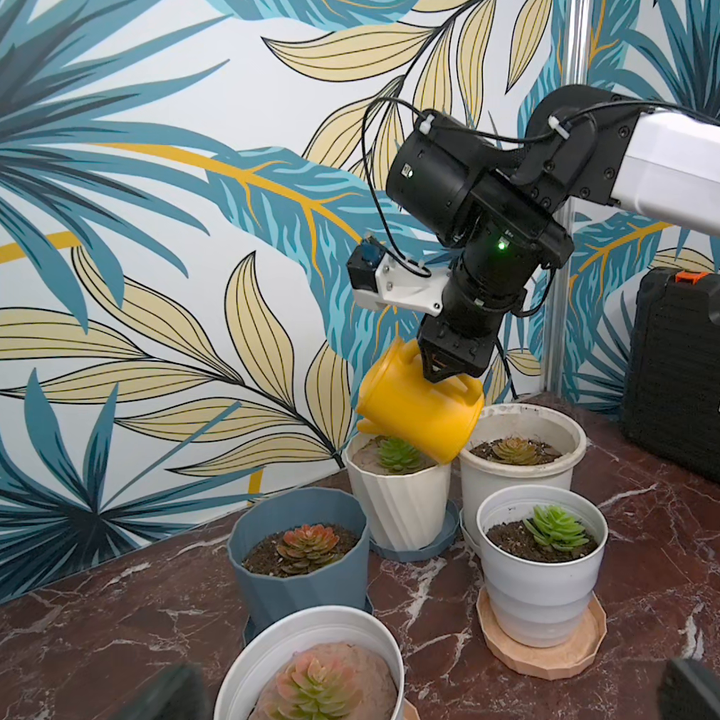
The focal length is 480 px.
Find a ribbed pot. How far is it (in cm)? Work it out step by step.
Location: (402, 501)
Edge pixels: (352, 488), (447, 500)
Apparent size = √((447 - 352)² + (500 - 488)²) = 96 px
Real size ≈ 11.9 cm
Depth = focal length · real size / apparent size = 480 · 11.9 / 96 = 59.5 cm
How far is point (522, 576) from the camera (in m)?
0.44
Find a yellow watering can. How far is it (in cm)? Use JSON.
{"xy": [419, 416], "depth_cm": 51.4}
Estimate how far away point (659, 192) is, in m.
0.32
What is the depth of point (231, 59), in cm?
58.2
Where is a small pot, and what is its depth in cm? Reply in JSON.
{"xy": [543, 575], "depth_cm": 43.5}
